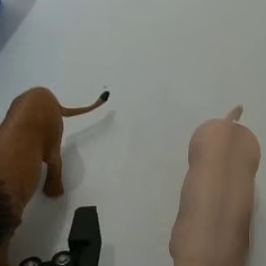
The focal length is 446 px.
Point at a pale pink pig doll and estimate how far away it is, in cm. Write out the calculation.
Position in the image: (216, 193)
Edges: (180, 200), (251, 217)
Span in pixels = √((251 − 180)² + (217 − 200)²) = 73 px
Real span ≈ 2.9 cm
Depth = focal length × real span / span in pixels = 446 × 2.9 / 73 = 17.7 cm
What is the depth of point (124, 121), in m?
0.239
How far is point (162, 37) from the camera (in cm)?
28.6
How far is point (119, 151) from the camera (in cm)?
22.6
